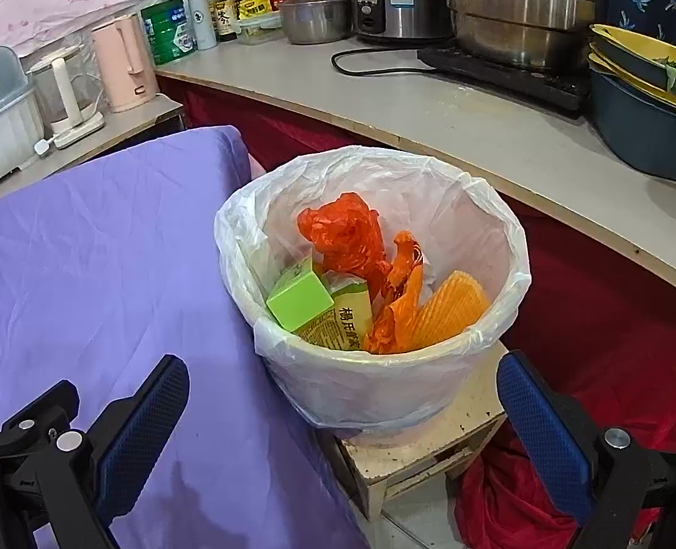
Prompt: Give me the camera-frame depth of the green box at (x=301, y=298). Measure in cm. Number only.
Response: 26

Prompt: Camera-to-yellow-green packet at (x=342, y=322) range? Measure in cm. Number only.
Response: 36

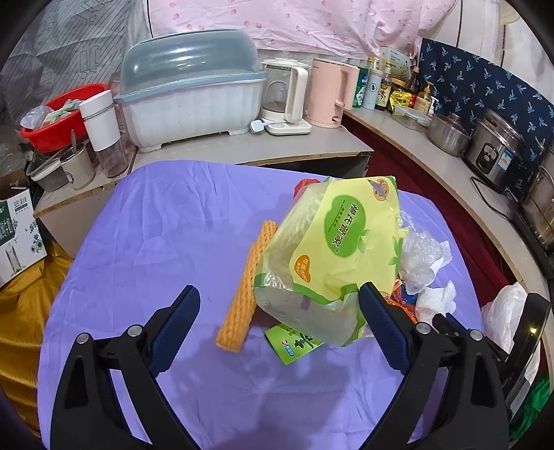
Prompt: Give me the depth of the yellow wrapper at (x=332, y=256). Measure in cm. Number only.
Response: 14

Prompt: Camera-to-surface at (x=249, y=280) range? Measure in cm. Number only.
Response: 18

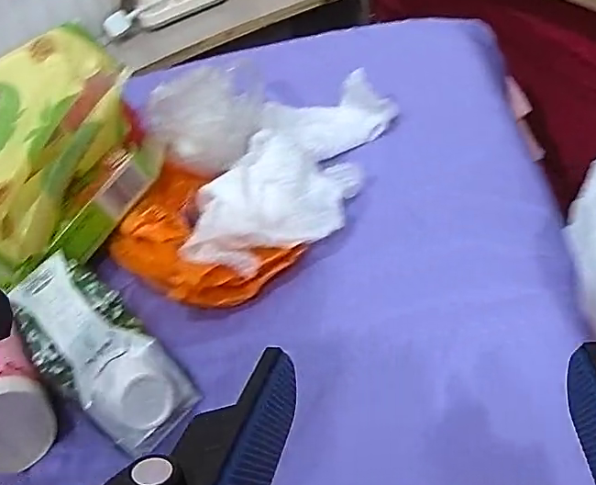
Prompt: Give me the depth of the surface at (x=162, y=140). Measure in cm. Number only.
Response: 35

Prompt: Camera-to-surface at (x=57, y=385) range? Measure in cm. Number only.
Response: 25

